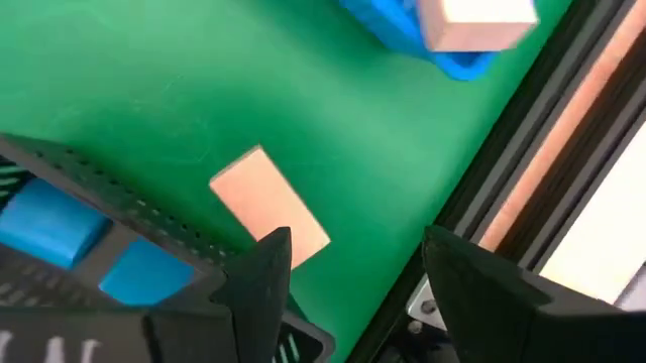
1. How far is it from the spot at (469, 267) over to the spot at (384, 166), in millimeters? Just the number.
102
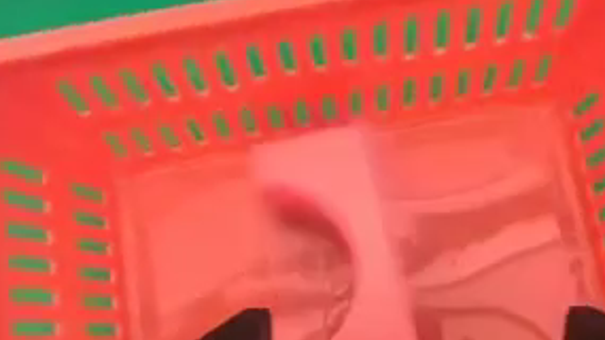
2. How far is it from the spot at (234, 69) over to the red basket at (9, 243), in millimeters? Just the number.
61
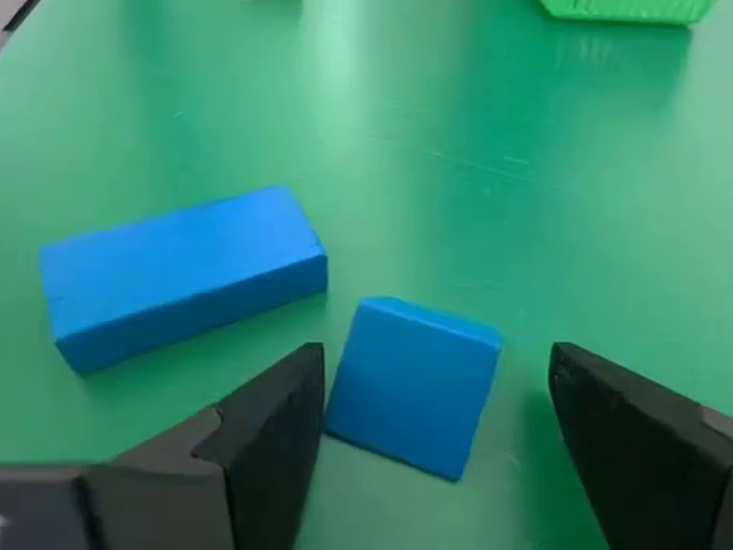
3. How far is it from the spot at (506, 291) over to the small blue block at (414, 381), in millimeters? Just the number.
41
